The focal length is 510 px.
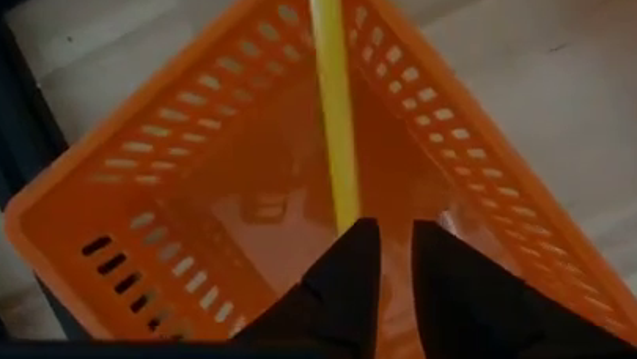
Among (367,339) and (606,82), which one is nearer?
(367,339)

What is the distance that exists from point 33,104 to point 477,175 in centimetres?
14.9

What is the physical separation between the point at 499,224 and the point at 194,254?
10.5 cm

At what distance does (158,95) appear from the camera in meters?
0.129

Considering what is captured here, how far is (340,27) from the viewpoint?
121 millimetres

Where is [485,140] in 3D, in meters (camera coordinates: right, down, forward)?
(0.040, -0.009, 0.121)

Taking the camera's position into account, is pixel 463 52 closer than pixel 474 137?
No

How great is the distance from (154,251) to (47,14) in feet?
0.300

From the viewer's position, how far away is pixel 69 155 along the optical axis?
131mm

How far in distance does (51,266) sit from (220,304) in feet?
0.204

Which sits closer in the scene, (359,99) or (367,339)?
(367,339)

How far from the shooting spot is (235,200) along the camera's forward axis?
0.184 meters

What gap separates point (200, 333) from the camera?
0.167 metres

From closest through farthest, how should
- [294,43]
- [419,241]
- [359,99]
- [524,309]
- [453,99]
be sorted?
1. [524,309]
2. [419,241]
3. [453,99]
4. [294,43]
5. [359,99]

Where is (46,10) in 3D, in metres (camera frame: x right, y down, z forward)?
(-0.095, -0.059, 0.182)

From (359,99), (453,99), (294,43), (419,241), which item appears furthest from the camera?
(359,99)

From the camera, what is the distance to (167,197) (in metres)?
0.183

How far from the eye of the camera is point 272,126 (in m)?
0.179

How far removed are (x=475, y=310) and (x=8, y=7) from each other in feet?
0.613

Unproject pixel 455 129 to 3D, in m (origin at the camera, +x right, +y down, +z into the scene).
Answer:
(0.037, -0.013, 0.134)

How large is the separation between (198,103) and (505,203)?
92 mm

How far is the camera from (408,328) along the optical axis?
18.5 centimetres

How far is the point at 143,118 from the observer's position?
135 millimetres
